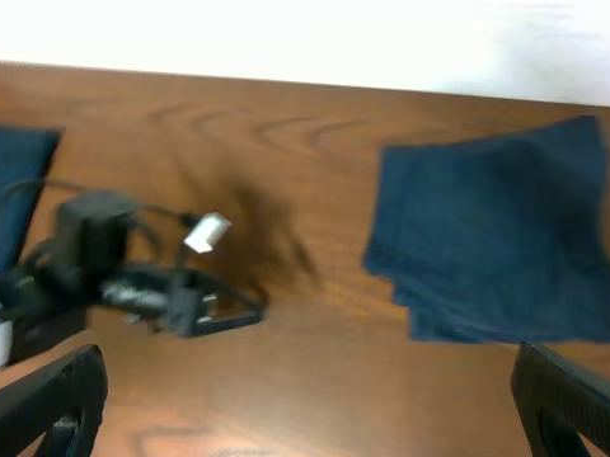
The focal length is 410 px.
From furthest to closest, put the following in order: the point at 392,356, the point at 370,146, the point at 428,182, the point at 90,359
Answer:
the point at 370,146 → the point at 428,182 → the point at 392,356 → the point at 90,359

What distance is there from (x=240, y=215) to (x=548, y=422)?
0.56 m

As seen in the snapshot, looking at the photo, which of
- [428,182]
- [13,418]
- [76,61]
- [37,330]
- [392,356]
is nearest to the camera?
[13,418]

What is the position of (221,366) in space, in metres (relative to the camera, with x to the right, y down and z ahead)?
(-0.108, 0.179, 0.536)

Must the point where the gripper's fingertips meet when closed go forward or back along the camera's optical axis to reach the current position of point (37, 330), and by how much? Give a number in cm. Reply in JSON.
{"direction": "forward", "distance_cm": 26.8}

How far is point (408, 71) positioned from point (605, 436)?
60.4 centimetres

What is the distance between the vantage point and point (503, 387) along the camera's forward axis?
0.46 metres

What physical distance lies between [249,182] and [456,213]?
0.30 metres

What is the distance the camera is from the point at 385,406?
18.83 inches

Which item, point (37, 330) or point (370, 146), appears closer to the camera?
point (37, 330)

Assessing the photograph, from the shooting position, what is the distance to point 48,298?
1.240ft

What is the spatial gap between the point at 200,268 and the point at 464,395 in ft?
1.25

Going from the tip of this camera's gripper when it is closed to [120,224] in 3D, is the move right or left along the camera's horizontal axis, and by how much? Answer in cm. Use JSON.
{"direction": "left", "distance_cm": 18.3}

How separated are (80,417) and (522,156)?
0.54 metres

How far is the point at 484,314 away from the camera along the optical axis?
1.475 ft

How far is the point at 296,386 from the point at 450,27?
0.49 meters

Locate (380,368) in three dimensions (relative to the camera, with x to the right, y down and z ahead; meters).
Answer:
(0.091, 0.169, 0.495)

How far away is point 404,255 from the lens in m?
0.51

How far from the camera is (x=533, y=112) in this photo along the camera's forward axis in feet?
1.90

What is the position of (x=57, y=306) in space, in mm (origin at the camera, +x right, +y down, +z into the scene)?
(-228, 72, 379)

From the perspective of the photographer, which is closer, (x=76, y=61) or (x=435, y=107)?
(x=435, y=107)

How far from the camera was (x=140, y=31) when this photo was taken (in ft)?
2.20

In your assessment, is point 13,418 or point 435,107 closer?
point 13,418

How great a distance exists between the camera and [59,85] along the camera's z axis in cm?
81.7

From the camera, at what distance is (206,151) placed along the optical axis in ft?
2.21

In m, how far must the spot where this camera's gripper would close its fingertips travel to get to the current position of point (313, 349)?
0.44

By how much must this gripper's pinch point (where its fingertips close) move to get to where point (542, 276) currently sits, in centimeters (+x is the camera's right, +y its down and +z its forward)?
(25.5, 1.7, 34.6)
